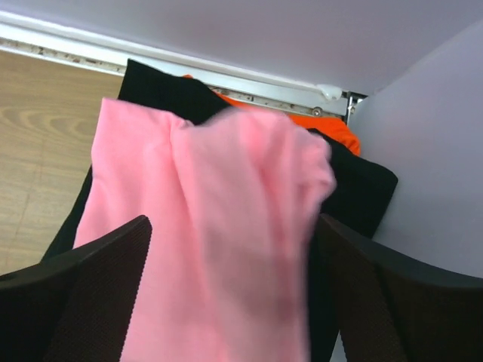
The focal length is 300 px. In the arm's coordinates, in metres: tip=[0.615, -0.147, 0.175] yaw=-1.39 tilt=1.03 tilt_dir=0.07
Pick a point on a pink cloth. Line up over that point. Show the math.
Pink cloth: at (244, 200)
Spot straight below the gripper: (216, 223)
Error right in the image: about 0.022 m
Error up in the image: about 0.018 m
Image right, in the arm's axes = (cos(yaw), sin(yaw)) = (cos(-1.39), sin(-1.39)) = (0.180, -0.984)
Image up, in the arm's axes = (-sin(yaw), cos(yaw)) = (0.984, 0.180)
Move = error right * image right + error up * image up = 0.022 * (0.180, -0.984) + 0.018 * (0.984, 0.180) = (0.022, -0.018) m
Target = tip + move = (0.615, -0.147) + (0.022, -0.018) = (0.637, -0.165) m
Length of the move = sqrt(0.022^2 + (-0.018)^2) = 0.028 m
Already lined up (within 0.02 m)? 0.028 >= 0.02, so no
